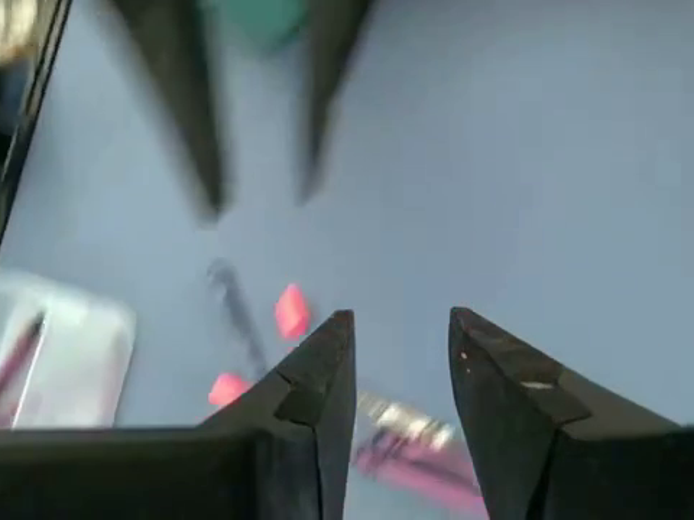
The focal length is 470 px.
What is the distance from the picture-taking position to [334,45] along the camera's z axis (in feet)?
0.36

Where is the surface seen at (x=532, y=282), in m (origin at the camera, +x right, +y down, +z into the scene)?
(0.088, 0.011, 0.222)

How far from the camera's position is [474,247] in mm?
235

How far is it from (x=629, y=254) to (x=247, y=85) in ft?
0.80

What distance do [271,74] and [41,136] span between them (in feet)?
0.64

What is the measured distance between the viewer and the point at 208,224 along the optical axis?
0.29 meters

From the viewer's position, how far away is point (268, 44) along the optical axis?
0.967 feet

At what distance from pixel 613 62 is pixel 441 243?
0.13 meters

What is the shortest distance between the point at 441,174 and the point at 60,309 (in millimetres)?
257

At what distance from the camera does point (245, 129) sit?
30.0cm

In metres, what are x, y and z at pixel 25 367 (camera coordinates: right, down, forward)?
(-0.207, 0.069, 0.305)

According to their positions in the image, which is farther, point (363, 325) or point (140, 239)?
point (140, 239)

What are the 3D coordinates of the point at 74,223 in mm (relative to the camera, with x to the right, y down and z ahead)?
(-189, -26, 329)

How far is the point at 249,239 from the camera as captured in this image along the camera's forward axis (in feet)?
0.92

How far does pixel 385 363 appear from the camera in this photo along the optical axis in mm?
235

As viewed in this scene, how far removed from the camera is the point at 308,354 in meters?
0.08

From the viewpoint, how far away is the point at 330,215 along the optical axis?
266 millimetres

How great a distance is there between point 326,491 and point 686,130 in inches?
9.40

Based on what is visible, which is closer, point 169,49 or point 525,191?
point 169,49

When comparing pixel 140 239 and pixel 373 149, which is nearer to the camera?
pixel 373 149

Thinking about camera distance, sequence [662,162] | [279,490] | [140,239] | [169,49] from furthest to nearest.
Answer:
1. [140,239]
2. [662,162]
3. [169,49]
4. [279,490]

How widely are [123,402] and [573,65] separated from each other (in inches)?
12.31

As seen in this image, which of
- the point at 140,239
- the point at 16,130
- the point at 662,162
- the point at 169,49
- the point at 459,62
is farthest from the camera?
the point at 16,130
